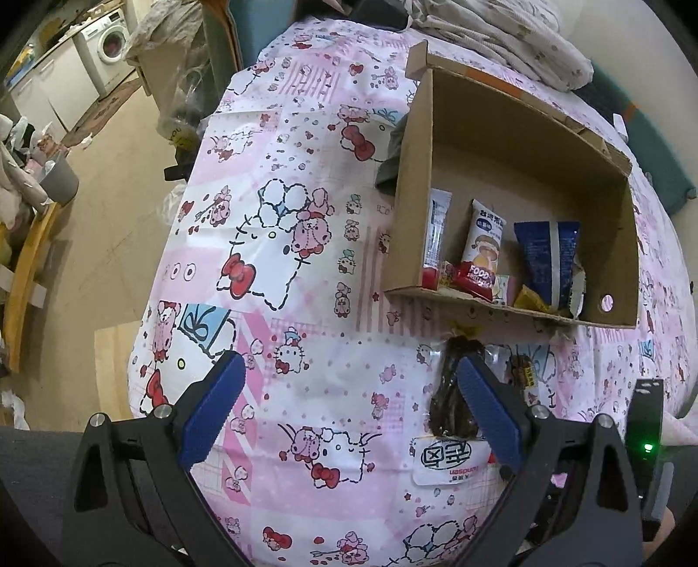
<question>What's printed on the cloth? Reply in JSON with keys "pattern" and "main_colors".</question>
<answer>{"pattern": "cartoon characters with bows", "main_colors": ["pink", "white", "red"]}</answer>
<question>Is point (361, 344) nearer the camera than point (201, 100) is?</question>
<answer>yes</answer>
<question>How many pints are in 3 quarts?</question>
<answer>6 pints</answer>
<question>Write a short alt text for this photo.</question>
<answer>An open cardboard box holding packaged items sits on a cartoon-print cloth, with two dark gripper fingers in front.</answer>
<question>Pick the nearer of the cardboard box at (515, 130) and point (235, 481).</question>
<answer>point (235, 481)</answer>
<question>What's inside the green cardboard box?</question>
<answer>The cardboard box is brown, not green, and it holds several packaged items, including a dark blue packet.</answer>
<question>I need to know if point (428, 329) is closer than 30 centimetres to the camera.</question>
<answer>yes</answer>
